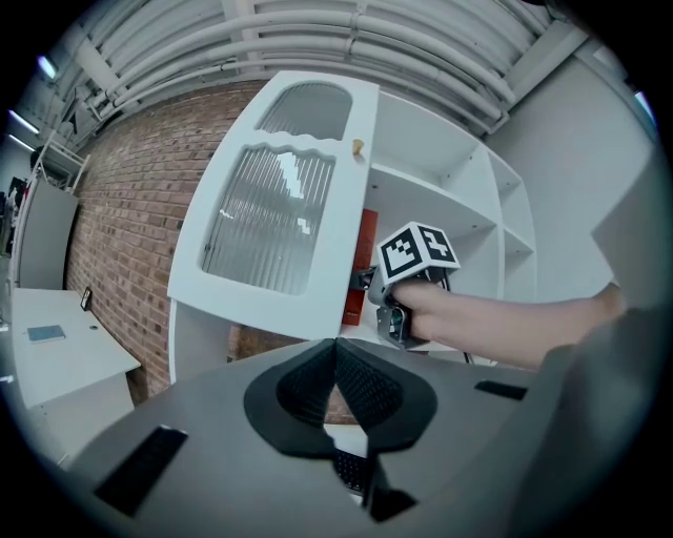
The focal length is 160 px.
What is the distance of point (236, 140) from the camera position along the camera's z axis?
0.752 feet

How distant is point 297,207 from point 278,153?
119 millimetres

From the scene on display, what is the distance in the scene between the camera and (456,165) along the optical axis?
47.2cm

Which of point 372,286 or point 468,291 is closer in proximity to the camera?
point 372,286

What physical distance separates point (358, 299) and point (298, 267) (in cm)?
14.9

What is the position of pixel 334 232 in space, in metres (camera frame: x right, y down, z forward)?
(-0.001, -0.050, 0.233)

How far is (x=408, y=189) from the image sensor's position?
1.011ft

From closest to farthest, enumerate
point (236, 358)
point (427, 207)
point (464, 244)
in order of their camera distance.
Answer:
point (427, 207)
point (464, 244)
point (236, 358)

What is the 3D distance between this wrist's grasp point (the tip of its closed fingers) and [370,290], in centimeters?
12.5

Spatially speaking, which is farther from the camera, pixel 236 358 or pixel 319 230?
pixel 236 358

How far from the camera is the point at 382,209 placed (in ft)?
1.377

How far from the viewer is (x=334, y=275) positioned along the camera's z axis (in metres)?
0.226

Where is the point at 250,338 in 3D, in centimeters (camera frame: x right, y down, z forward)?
(-29.9, 25.8, 49.3)

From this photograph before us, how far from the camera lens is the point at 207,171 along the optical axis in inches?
8.57

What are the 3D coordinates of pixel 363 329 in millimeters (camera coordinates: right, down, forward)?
(54, 124, 295)

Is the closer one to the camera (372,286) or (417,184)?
(372,286)

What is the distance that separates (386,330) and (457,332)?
9.7 centimetres

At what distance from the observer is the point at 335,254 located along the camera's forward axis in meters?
0.230

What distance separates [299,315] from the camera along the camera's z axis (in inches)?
8.52

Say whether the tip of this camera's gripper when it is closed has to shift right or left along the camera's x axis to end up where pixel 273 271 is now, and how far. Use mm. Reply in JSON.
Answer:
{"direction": "left", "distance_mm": 99}

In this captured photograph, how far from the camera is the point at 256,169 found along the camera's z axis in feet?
0.775

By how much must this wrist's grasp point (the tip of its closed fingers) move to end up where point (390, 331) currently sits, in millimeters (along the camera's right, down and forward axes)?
(72, 41, 103)

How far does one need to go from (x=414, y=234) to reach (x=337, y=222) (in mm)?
113

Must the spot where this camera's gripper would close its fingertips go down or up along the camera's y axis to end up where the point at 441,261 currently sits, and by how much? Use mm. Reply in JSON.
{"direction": "up", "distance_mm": 59}

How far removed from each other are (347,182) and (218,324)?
0.452 m

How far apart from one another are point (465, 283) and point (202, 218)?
65.7 centimetres

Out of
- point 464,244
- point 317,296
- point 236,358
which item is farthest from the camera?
point 236,358
